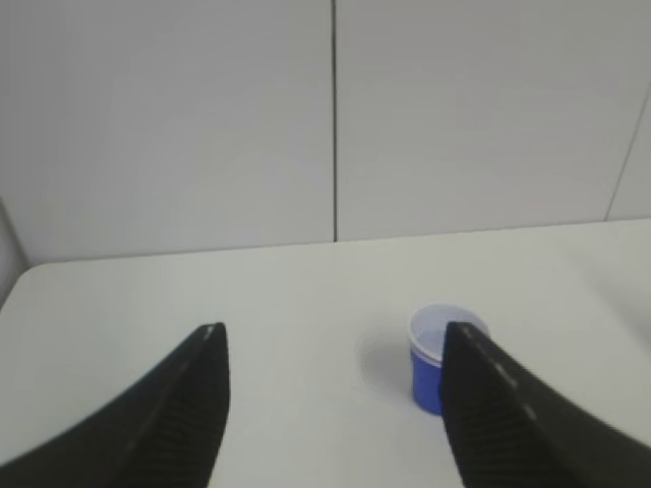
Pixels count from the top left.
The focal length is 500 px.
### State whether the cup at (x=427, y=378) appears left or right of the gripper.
Right

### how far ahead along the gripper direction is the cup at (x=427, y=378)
0.247 m

